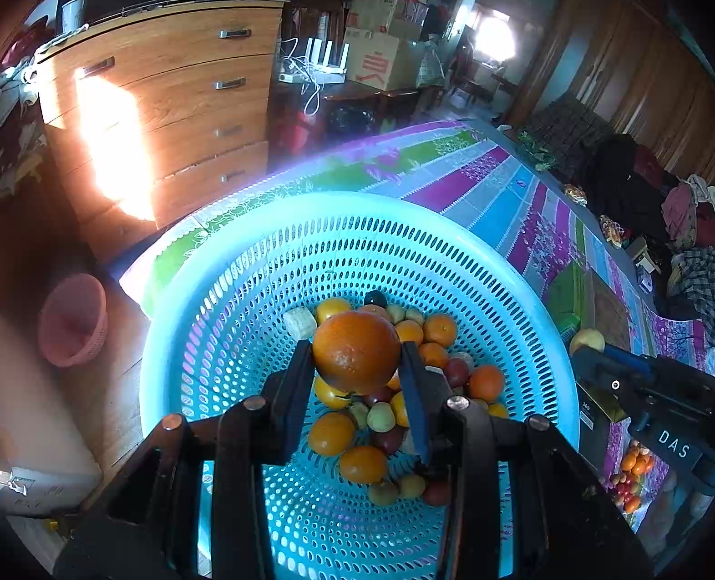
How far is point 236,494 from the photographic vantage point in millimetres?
45

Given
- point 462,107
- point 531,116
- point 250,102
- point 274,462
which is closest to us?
point 274,462

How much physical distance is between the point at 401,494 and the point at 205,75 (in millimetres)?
1020

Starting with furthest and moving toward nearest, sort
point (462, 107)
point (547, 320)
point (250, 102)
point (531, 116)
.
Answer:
point (462, 107) > point (531, 116) > point (250, 102) > point (547, 320)

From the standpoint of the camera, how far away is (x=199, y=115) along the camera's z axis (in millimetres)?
651

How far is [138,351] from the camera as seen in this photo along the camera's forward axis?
62.3cm

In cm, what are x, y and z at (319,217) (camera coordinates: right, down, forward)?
(-3.3, -6.3, 23.6)

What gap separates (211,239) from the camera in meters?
0.171

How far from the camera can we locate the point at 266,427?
0.235 feet

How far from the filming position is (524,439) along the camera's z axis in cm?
6.2

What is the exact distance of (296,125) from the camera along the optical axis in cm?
114.8

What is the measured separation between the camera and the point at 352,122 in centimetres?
112.0

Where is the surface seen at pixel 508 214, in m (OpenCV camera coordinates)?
(0.349, -0.172, 0.562)

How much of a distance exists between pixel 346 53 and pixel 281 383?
139.8 centimetres

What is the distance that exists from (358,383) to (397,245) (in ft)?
0.684

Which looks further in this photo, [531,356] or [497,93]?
[497,93]

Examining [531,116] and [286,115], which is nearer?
[286,115]

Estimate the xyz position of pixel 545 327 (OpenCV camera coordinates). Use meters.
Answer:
(0.196, 0.040, 0.241)

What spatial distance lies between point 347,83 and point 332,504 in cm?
155.0

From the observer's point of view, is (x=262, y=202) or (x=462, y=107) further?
(x=462, y=107)

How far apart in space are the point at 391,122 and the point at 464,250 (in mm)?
1456

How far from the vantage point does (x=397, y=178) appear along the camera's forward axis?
1.606 ft

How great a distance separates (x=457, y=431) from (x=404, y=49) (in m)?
1.597
